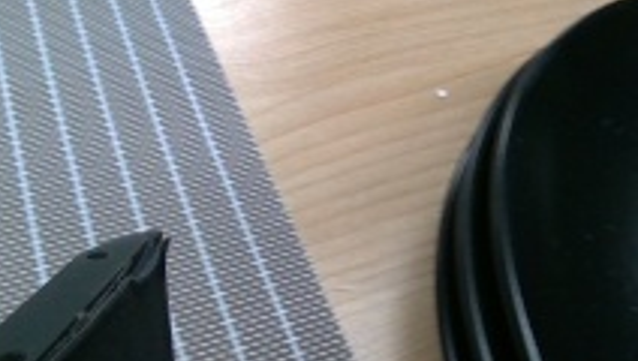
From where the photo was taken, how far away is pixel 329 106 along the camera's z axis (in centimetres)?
21.2

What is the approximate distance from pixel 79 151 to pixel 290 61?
0.074 meters

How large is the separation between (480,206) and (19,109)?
0.135 m

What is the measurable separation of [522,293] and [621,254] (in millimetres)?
47

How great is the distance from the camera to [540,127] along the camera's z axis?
6.47 inches

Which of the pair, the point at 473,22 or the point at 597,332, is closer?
the point at 597,332

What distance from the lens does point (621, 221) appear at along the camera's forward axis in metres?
0.165

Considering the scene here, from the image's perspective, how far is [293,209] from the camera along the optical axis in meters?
0.185

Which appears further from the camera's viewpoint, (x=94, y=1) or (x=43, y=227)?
(x=94, y=1)

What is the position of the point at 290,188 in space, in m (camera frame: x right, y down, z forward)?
(-0.008, 0.002, 0.190)

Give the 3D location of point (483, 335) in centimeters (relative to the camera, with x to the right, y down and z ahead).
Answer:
(3.3, 3.1, 12.7)

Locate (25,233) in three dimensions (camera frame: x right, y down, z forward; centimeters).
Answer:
(-7.4, 1.4, 17.1)

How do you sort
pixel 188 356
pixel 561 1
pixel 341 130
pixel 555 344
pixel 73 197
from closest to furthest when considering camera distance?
1. pixel 555 344
2. pixel 188 356
3. pixel 73 197
4. pixel 341 130
5. pixel 561 1

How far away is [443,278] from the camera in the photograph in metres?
0.144

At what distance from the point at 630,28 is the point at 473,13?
75mm

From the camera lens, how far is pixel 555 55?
17.3cm

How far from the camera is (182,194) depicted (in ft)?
0.602

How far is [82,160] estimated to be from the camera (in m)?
0.188

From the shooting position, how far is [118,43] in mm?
220

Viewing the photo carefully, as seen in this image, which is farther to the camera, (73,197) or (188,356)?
(73,197)

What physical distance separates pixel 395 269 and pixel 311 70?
8.0 centimetres

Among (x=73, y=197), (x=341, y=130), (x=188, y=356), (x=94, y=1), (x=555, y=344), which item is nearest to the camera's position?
(x=555, y=344)

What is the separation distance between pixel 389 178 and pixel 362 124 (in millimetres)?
23
